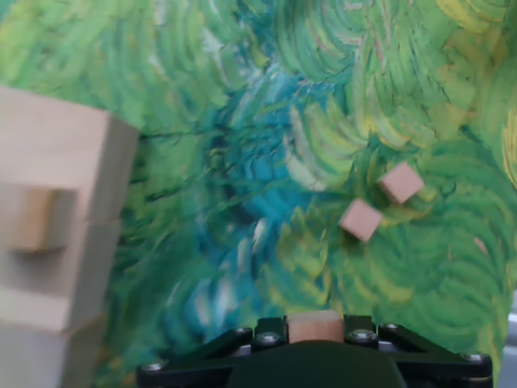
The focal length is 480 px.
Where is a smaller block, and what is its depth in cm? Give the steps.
Pixel: (361, 219)
Edge pixels: (347, 211), (375, 229)
Apparent size = √((375 - 347)² + (229 - 211)²) = 33 px
True size ≈ 2.1 cm
Distance = focal length × true size / apparent size = 480 × 2.1 / 33 = 30.5 cm
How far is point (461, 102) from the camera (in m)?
0.33
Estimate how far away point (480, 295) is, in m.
0.33
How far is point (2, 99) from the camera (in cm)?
24.7
